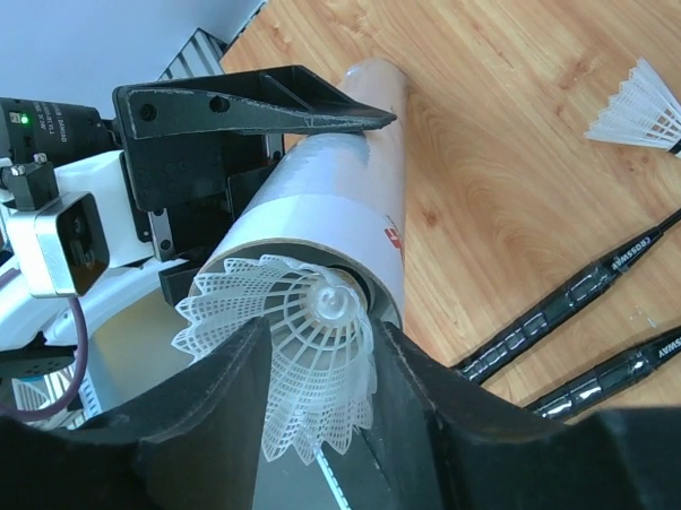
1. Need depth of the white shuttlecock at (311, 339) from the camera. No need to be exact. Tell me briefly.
Seen from the camera, the white shuttlecock at (311, 339) lies at a depth of 15 cm.
